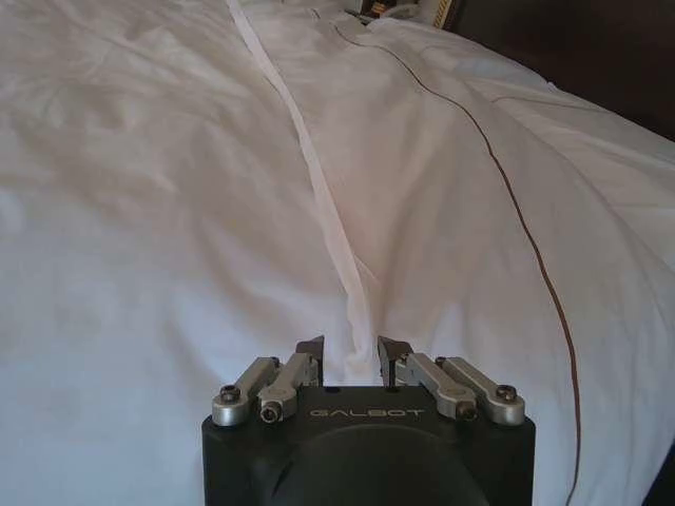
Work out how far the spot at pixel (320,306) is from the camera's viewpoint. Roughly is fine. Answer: It's roughly 0.29 m from the lens.
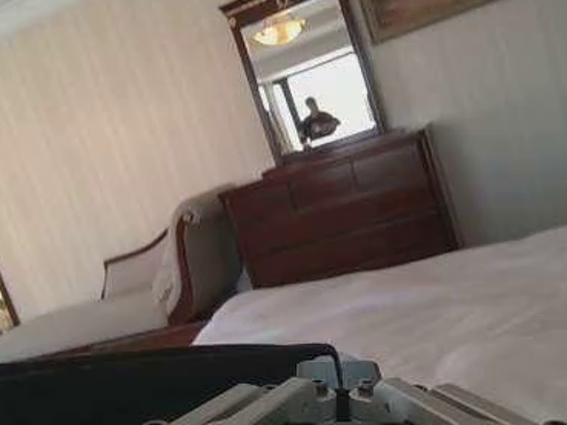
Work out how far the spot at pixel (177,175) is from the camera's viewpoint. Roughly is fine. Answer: It's roughly 3.88 m from the lens.
